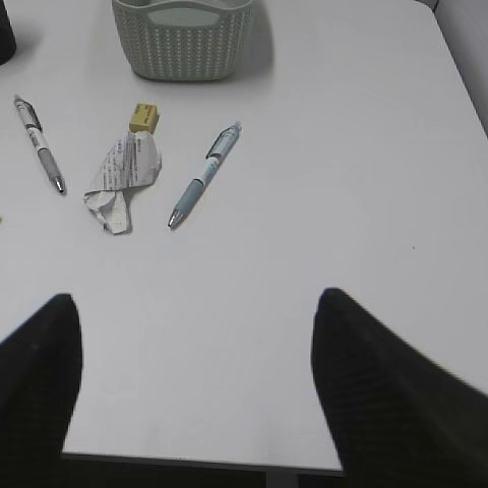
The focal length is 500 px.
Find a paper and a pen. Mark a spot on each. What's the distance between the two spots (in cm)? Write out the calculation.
Paper: at (132, 163), depth ≈ 43.1 cm
Pen: at (227, 139), depth ≈ 47.6 cm
Offset in the image plane ≈ 8.8 cm
Depth offset = 47.6 - 43.1 = 4.5 cm
Straight-line distance = sqrt(offset in the image plane^2 + depth offset^2) = sqrt(8.8^2 + 4.5^2) = 9.9 cm
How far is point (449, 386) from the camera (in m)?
0.08
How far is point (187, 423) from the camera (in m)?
0.32
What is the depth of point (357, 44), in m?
0.59
